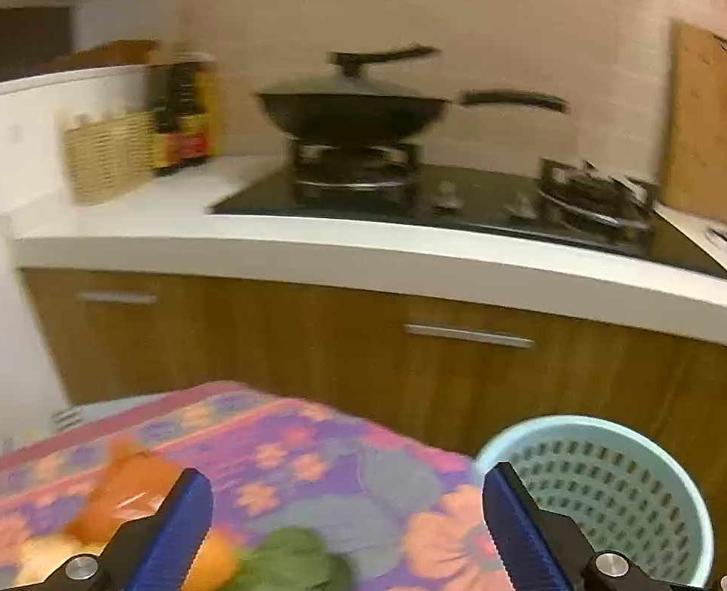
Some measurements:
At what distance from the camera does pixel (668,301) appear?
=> 43.2cm
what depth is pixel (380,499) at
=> 31.5cm
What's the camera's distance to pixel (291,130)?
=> 70.0cm
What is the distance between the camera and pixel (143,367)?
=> 65.2cm
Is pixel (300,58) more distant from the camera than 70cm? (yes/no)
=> yes
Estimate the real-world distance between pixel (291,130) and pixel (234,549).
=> 62.0cm
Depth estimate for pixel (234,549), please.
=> 24.7cm
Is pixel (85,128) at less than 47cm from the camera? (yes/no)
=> no
